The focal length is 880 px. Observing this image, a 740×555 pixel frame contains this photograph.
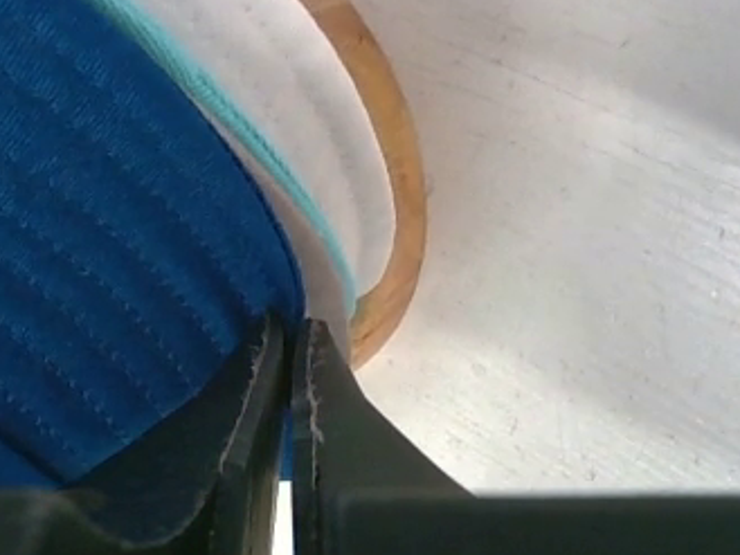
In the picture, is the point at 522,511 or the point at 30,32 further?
the point at 30,32

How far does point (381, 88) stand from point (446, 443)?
0.362 ft

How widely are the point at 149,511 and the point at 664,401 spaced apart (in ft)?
0.58

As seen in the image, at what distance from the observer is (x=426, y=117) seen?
231 mm

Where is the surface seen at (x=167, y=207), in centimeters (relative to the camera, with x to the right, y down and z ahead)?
(-3.5, -1.2, 14.9)

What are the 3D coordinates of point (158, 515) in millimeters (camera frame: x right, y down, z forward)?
(-17, 19, 70)

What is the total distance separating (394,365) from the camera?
0.891ft

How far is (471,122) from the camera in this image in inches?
8.82

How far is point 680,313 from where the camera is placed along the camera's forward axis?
0.692 feet

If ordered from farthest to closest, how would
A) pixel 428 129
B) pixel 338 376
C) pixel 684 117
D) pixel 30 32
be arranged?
pixel 428 129, pixel 684 117, pixel 30 32, pixel 338 376

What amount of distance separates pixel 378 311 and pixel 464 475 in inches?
2.40

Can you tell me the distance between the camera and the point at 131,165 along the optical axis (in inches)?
5.77

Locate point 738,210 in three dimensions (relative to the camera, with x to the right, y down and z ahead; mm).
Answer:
(80, -15, 194)

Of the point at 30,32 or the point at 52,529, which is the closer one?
the point at 52,529

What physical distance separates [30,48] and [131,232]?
35 mm

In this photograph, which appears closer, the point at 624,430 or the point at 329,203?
the point at 329,203

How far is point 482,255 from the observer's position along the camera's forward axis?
0.780 ft

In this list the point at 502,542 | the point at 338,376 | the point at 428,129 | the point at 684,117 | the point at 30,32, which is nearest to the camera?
the point at 502,542

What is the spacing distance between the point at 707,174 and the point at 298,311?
0.10m

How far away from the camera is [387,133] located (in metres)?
0.23

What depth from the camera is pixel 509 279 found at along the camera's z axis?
0.772ft

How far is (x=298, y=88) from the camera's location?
0.468 feet

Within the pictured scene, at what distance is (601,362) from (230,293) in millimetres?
112
